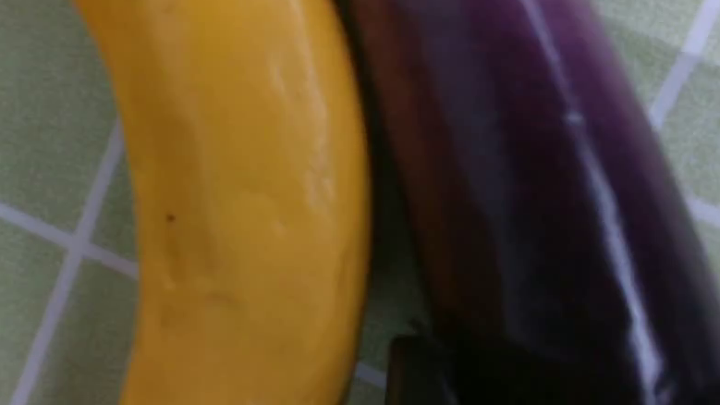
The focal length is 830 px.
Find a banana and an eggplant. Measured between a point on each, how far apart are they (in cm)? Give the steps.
Banana: at (233, 150), depth ≈ 10.0 cm
Eggplant: at (519, 123), depth ≈ 9.6 cm
Gap across the image ≈ 3.3 cm
Depth gap = 10.0 - 9.6 = 0.4 cm
Distance = √(gap across the image² + depth gap²) = √(3.3² + 0.4²) = 3.3 cm
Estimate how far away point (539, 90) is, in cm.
9.6
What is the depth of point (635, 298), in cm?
9.3
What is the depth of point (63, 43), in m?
0.143
